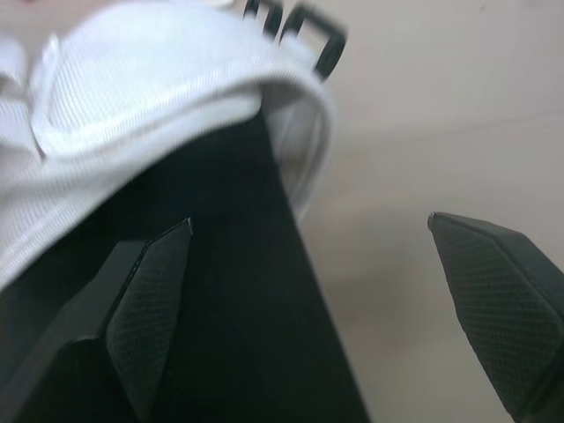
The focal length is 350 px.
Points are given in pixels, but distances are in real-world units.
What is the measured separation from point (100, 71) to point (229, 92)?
0.046 m

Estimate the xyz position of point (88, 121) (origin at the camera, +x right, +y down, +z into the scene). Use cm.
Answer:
(-5.5, -2.5, 9.7)

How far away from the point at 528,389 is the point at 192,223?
81mm

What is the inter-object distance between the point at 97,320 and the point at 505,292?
75mm

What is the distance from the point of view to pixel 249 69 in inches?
3.77

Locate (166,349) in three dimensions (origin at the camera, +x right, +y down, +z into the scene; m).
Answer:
(-0.026, 0.031, 0.077)

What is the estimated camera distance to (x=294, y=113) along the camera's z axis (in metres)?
0.112

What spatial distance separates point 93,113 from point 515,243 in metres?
0.113

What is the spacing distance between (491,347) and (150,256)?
0.075m

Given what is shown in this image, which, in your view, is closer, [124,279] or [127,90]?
[124,279]

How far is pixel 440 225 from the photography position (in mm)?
97

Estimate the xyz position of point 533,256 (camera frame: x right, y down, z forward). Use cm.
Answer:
(4.9, 0.9, 6.7)

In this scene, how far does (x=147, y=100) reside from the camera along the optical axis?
0.094 meters

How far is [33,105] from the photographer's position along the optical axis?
111mm

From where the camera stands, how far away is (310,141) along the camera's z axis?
0.375 feet

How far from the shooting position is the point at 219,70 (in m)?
0.095

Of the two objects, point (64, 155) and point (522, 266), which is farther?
point (64, 155)

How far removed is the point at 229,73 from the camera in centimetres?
9.5

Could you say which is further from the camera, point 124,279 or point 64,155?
point 64,155

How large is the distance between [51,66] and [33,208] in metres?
0.052

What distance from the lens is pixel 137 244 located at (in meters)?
0.077
